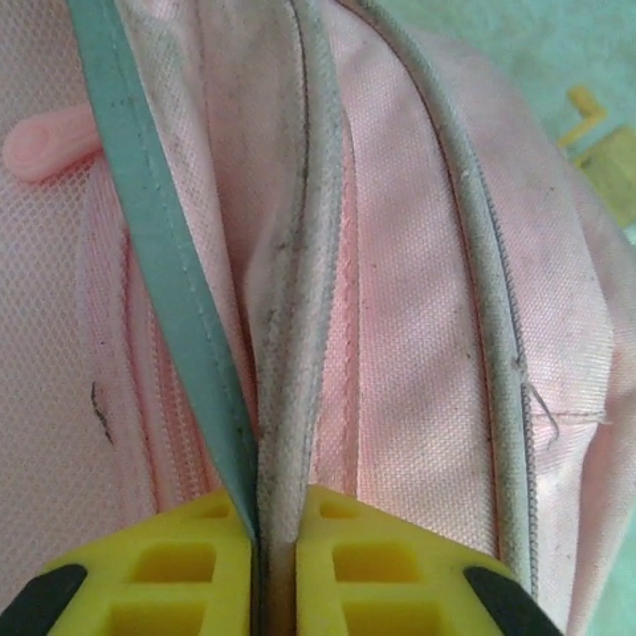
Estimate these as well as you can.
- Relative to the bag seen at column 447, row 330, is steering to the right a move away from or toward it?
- Toward.
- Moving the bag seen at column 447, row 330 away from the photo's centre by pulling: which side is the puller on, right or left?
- Right.
